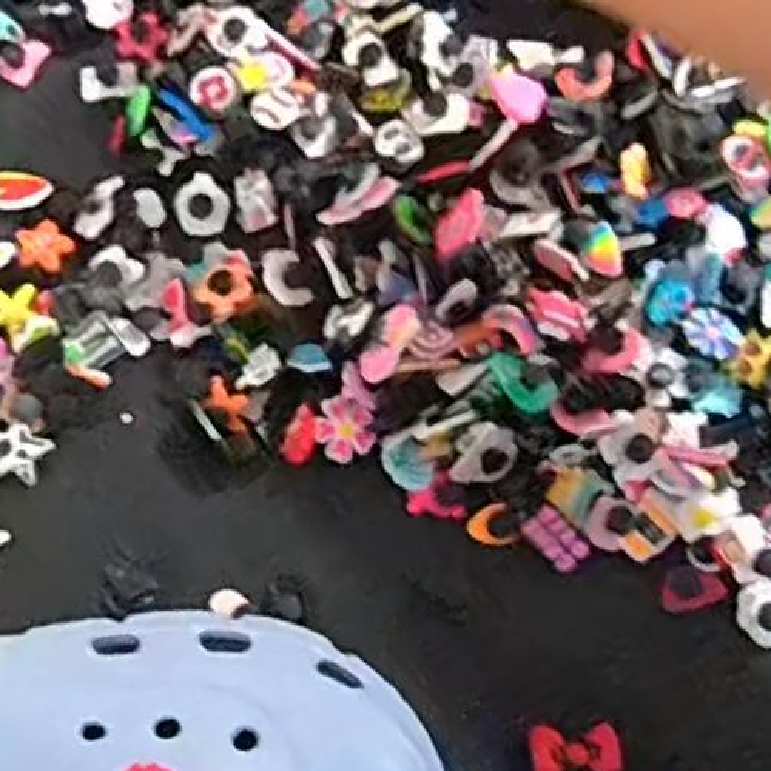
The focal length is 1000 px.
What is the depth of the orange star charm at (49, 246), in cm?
44.3
